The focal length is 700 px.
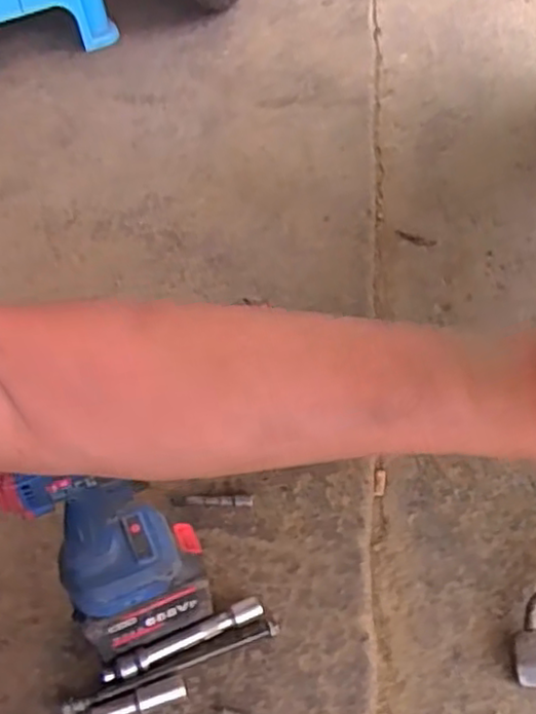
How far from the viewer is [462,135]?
1.241 m

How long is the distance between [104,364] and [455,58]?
131.5 cm

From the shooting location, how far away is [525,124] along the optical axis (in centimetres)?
125.1

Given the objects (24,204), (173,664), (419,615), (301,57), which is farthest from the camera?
(301,57)

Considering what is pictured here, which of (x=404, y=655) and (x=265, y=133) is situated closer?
(x=404, y=655)

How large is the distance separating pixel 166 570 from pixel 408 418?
0.313 meters

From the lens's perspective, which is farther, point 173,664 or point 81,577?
point 173,664

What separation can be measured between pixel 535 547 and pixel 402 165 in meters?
0.712

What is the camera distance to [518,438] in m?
0.303

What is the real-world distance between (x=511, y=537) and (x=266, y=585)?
26.3 cm

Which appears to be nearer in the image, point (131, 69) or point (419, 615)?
point (419, 615)

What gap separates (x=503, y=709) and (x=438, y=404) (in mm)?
432

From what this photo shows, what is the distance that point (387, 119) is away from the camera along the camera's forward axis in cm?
128.7

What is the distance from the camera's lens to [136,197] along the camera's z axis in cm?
106.9

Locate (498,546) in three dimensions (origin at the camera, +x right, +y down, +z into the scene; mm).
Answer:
(239, 197, 708)

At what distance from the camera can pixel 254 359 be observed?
1.029ft

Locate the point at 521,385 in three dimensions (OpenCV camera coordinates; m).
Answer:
(0.109, 0.013, 0.300)

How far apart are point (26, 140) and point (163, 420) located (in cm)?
105.7

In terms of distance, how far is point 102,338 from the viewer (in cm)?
31.0

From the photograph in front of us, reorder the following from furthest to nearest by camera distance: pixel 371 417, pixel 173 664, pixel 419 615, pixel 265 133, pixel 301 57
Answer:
pixel 301 57, pixel 265 133, pixel 419 615, pixel 173 664, pixel 371 417

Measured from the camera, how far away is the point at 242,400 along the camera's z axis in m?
0.308

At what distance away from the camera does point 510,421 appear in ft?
0.983

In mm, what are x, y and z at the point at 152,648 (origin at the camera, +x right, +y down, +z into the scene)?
(-102, 259, 605)
